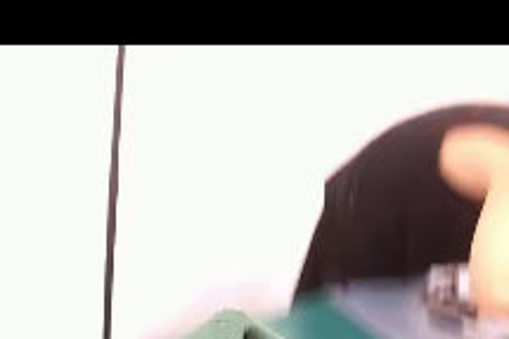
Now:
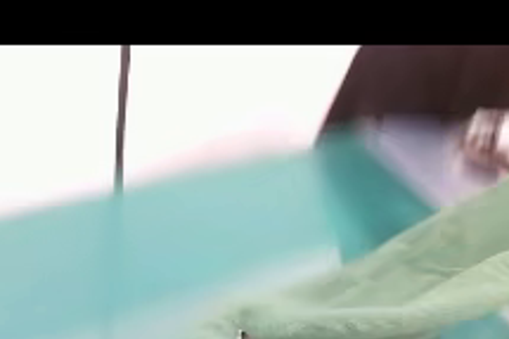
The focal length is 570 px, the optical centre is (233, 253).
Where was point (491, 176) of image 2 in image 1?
[456, 325]
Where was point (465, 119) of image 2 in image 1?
[423, 275]
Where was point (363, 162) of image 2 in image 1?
[336, 323]
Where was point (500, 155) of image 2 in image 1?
[462, 304]
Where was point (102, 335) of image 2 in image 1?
out of view
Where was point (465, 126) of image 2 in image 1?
[425, 282]
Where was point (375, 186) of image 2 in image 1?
out of view
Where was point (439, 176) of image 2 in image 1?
[408, 330]
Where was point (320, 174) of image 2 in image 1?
[297, 338]
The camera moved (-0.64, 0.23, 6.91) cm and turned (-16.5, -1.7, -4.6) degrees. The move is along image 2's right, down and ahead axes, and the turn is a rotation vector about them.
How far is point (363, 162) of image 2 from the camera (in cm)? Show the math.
In image 1: (336, 323)
Lens distortion: small
Corrected for the turn = (336, 323) rotated by (16.5, 1.7, 4.6) degrees = (355, 167)
Disparity in x = 355 − 363 = -8 px, too small to triangulate
Estimated depth ≈ 136.5 cm
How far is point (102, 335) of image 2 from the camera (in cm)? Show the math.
In image 1: out of view, so can't triangulate
Estimated depth ≈ 87.2 cm
